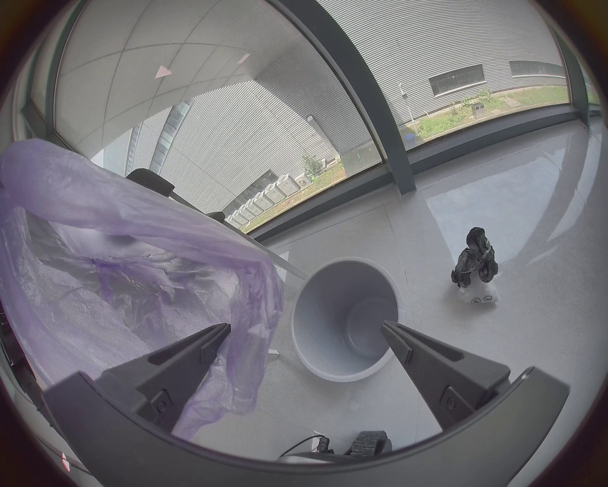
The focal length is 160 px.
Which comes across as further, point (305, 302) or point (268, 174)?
point (268, 174)

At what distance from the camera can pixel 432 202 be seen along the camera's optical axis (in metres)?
0.47

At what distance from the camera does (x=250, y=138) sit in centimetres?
57.8

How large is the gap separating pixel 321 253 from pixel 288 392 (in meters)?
0.55

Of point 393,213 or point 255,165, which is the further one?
point 255,165

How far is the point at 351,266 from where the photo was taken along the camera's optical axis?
0.33m

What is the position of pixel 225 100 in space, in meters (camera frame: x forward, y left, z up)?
(0.445, 0.287, 0.524)

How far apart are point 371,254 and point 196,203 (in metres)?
1.01

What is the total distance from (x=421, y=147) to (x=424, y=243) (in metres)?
0.41

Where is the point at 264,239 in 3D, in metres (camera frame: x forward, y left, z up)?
(1.057, 0.255, 0.026)

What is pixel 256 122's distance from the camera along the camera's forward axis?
0.52 m

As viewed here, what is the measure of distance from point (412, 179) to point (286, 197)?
591 millimetres

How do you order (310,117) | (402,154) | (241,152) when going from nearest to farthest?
(402,154), (310,117), (241,152)

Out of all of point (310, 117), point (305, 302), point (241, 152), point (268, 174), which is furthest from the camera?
point (268, 174)

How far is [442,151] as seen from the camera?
1.494 feet

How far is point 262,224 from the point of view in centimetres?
104.2

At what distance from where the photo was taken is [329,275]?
360 millimetres

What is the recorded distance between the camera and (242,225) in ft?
3.47

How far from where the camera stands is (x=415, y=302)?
0.38 metres

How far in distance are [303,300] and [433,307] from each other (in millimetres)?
343

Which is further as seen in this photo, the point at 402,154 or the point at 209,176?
the point at 209,176

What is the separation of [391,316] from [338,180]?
1.980 feet

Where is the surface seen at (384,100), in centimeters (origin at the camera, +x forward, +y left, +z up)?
(31.7, -21.3, 37.7)
